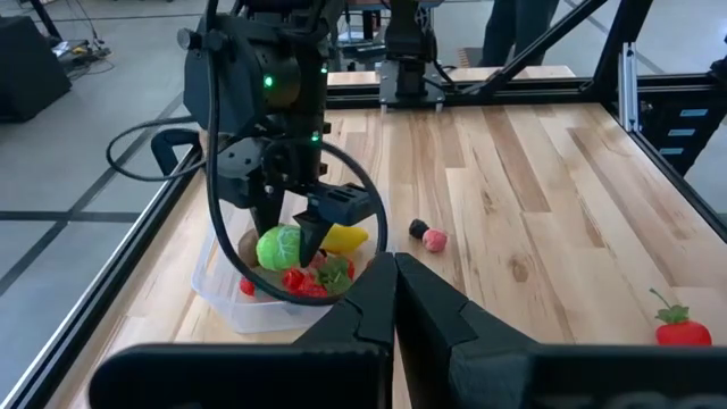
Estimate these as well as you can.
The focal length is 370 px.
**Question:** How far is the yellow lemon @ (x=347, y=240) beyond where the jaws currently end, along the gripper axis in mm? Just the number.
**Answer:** 302

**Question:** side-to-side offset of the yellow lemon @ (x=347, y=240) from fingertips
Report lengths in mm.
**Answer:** 34 to the left

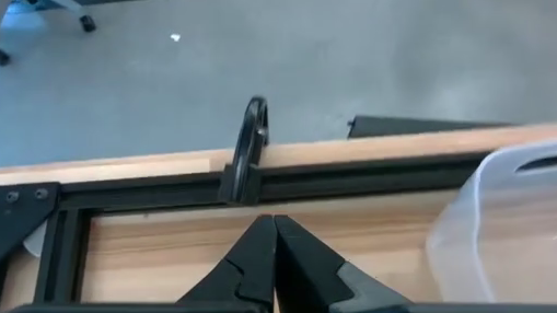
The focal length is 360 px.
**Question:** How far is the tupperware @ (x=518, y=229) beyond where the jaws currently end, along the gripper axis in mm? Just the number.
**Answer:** 102

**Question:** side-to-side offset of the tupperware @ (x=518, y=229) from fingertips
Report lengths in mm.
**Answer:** 163 to the right

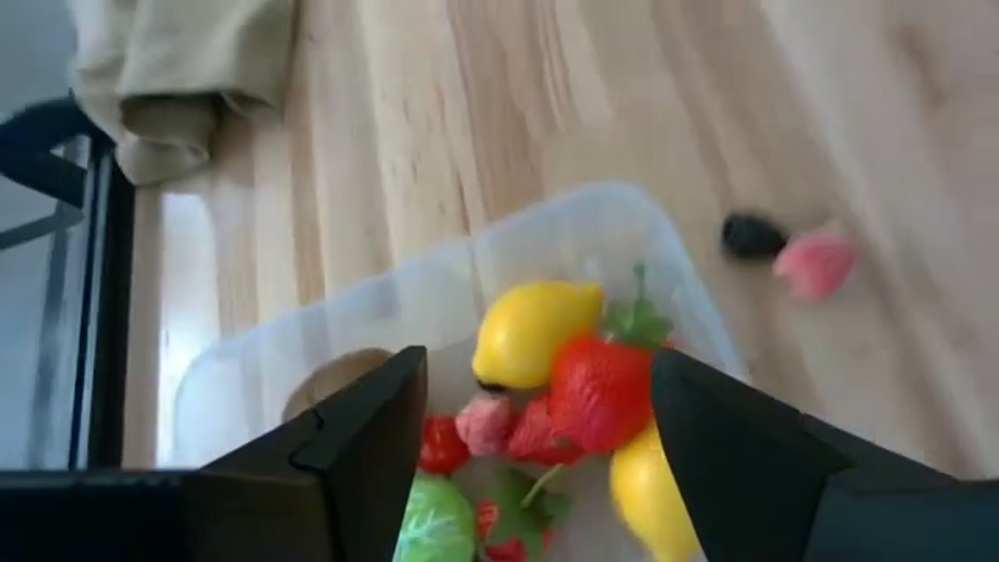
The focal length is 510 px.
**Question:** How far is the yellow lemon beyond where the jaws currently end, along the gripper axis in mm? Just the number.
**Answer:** 87

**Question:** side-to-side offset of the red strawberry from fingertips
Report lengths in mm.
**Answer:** 25 to the right

